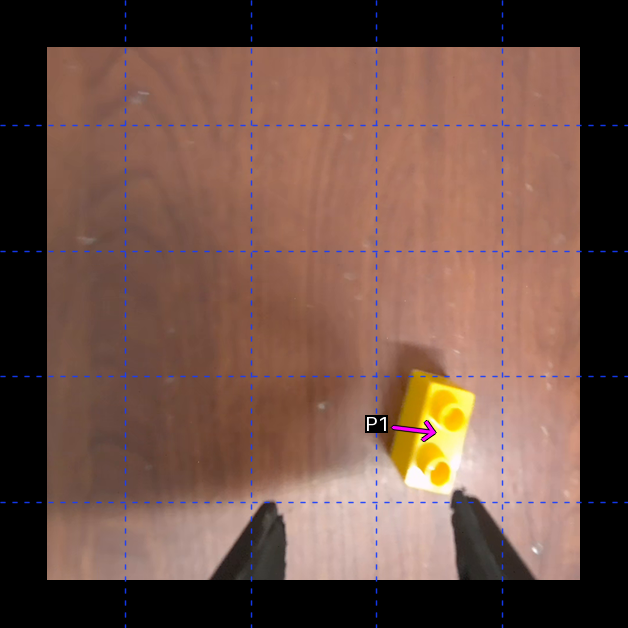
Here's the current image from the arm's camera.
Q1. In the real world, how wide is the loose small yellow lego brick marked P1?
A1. 2.3cm

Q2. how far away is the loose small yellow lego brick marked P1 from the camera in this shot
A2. 12.4cm

